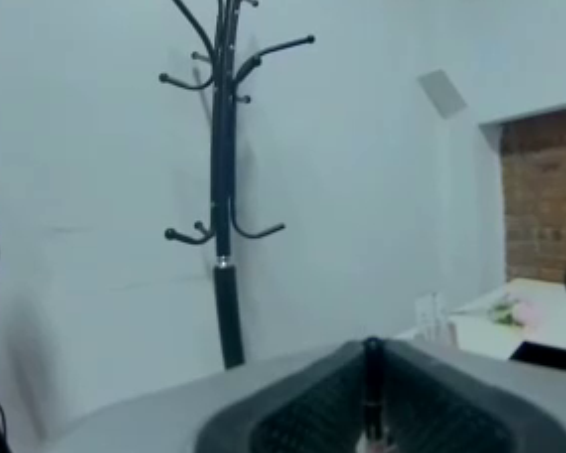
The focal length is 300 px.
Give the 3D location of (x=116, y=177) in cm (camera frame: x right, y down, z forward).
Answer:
(-42.4, -11.2, 73.9)

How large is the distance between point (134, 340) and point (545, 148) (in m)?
1.56

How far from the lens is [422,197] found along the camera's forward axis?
3.625 feet

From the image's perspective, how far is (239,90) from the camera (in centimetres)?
84.0

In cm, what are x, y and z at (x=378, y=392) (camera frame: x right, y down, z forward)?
(3.4, 6.7, 10.8)

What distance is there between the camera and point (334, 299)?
0.98m

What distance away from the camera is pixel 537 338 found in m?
0.49

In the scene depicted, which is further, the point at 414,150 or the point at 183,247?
the point at 414,150

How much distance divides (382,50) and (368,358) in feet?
3.99

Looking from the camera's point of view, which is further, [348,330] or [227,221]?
[348,330]

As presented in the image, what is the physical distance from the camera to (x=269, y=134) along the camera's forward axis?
878 mm

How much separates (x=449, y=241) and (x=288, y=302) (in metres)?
0.75

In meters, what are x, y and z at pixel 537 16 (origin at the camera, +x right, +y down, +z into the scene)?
(0.907, -0.789, 0.677)

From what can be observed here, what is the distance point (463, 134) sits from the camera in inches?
40.86

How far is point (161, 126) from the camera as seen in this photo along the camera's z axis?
76.9 cm

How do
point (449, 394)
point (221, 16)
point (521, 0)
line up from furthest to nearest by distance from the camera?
point (521, 0)
point (221, 16)
point (449, 394)

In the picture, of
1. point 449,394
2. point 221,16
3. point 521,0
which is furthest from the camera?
point 521,0

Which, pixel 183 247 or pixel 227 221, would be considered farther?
pixel 183 247

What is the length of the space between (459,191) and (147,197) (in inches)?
44.25

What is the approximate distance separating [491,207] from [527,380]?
4.262 feet

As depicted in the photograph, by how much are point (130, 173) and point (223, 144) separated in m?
0.30

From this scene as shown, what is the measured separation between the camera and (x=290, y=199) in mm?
913

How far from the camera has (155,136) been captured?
2.512ft
